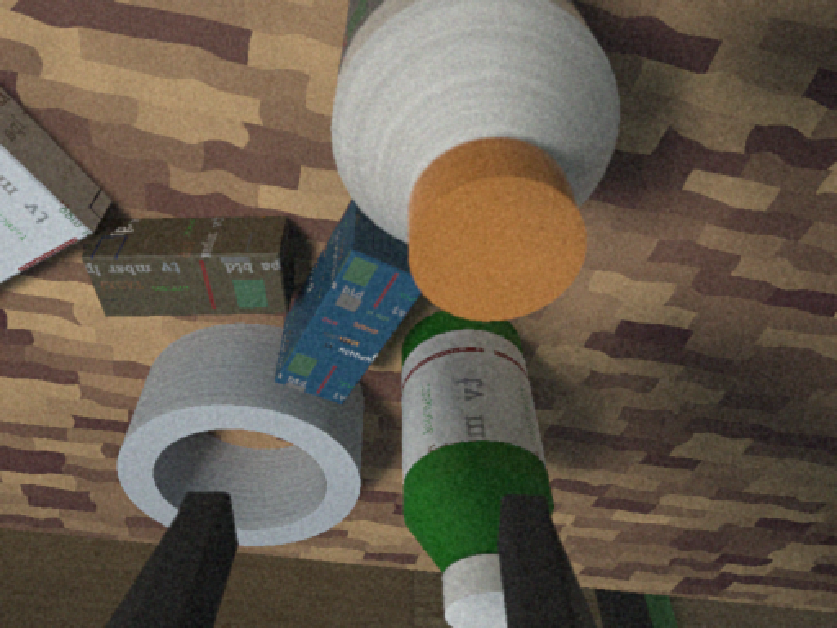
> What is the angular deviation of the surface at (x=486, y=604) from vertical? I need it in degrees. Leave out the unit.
90
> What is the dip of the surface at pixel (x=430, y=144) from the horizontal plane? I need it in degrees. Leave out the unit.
57
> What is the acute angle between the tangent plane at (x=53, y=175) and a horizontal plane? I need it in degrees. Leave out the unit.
90
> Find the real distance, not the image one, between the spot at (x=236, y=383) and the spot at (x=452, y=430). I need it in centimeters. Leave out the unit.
9.2
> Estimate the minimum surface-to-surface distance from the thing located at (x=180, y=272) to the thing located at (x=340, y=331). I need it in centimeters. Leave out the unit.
0.5
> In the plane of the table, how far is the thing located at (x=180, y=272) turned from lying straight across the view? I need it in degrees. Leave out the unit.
0
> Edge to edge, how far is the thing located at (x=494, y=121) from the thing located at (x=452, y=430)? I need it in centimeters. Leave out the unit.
9.8
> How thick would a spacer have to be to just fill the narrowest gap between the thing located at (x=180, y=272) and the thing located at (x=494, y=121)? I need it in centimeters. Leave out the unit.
6.9
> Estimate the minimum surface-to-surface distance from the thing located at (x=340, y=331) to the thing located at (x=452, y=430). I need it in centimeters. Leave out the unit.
2.3
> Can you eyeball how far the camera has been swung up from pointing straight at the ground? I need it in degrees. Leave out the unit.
41
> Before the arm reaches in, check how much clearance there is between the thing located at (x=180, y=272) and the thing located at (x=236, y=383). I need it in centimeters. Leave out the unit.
2.7
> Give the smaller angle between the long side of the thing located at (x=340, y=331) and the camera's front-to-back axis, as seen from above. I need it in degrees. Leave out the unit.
31
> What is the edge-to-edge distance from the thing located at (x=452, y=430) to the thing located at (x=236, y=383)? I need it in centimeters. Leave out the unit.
2.4
